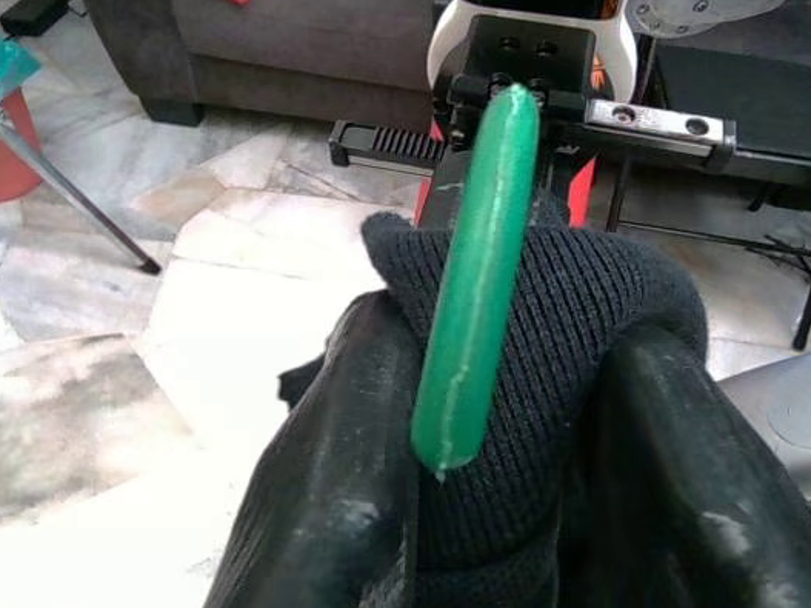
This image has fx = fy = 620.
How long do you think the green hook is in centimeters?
4.6 centimeters.

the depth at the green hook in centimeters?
6.5 centimeters.

